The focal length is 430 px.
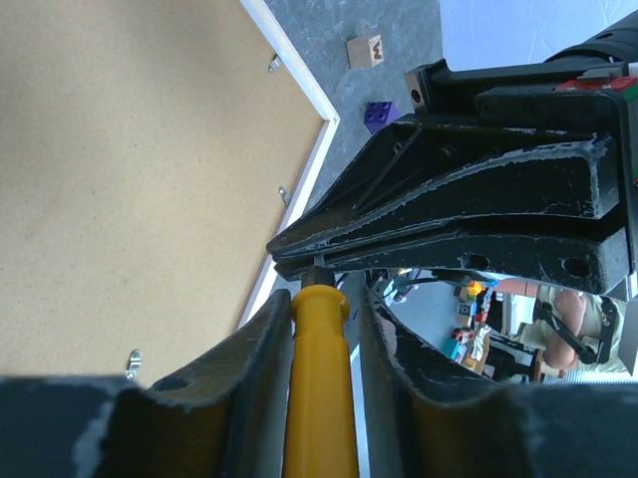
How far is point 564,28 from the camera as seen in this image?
64.5cm

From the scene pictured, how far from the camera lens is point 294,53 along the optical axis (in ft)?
1.295

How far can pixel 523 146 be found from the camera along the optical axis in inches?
5.24

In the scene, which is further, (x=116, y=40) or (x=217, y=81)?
(x=217, y=81)

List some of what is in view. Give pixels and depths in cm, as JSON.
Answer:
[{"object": "yellow screwdriver", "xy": [319, 398], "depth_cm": 10.1}]

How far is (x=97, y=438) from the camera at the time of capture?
32 mm

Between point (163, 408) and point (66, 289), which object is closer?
point (163, 408)

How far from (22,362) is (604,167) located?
297mm

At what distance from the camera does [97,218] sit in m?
0.272

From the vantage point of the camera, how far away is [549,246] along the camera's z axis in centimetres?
13.3

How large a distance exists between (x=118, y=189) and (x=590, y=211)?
0.264 meters

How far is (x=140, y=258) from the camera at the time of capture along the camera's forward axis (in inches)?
11.86

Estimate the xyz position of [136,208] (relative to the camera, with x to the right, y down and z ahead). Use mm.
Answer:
(-123, -21, 294)

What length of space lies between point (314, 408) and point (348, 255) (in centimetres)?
7.7

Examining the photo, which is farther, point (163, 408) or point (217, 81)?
point (217, 81)

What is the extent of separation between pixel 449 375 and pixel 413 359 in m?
0.011

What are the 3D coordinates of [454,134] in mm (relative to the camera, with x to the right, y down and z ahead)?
(49, -38, 156)

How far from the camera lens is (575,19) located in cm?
63.2
